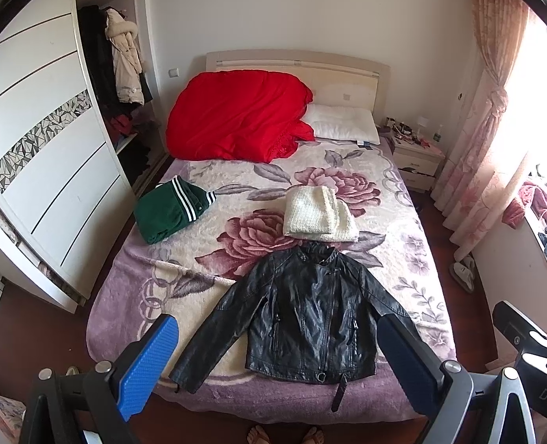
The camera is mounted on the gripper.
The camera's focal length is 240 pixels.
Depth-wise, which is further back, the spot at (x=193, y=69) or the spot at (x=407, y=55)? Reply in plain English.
Depth comparison of the spot at (x=193, y=69) and the spot at (x=407, y=55): the farther is the spot at (x=193, y=69).

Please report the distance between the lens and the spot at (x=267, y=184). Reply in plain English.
From the lens, the spot at (x=267, y=184) is about 3.9 ft away.

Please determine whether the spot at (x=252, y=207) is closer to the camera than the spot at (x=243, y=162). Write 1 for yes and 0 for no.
1

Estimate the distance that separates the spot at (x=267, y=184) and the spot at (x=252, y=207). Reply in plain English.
Taking depth into account, the spot at (x=267, y=184) and the spot at (x=252, y=207) are 0.6 ft apart.

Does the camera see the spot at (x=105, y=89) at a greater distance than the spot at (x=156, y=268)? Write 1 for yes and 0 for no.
1

